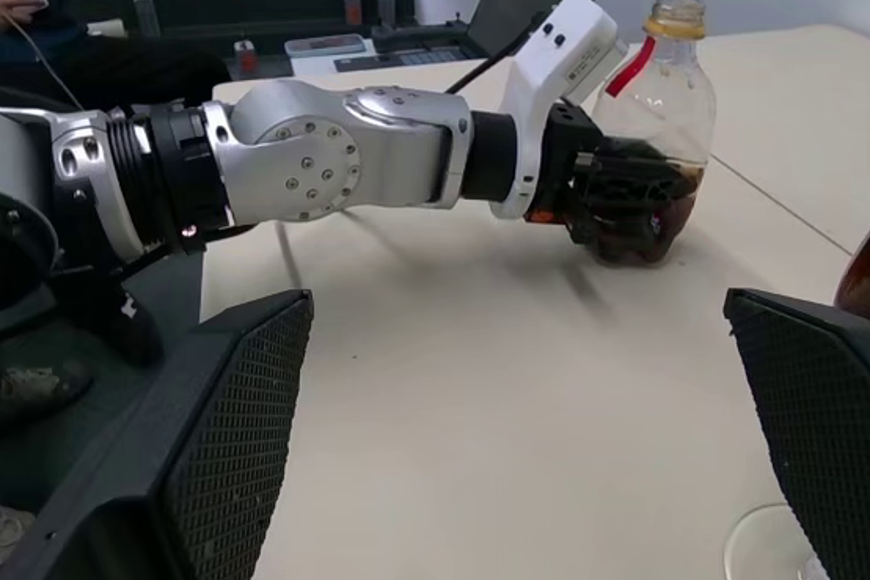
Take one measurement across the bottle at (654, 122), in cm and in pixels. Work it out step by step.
Real span ≈ 15.3 cm
Edges: (653, 263), (656, 2)
Span in pixels = √((656 − 653)² + (263 − 2)²) = 261 px
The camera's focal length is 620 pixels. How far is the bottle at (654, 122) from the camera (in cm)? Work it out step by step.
Depth = focal length × real span / span in pixels = 620 × 15.3 / 261 = 36.3 cm
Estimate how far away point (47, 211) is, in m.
0.246
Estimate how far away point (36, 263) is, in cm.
23.6
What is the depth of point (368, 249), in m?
0.394
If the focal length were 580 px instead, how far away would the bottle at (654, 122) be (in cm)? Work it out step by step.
Depth = focal length × real span / span in pixels = 580 × 15.3 / 261 = 34.0 cm
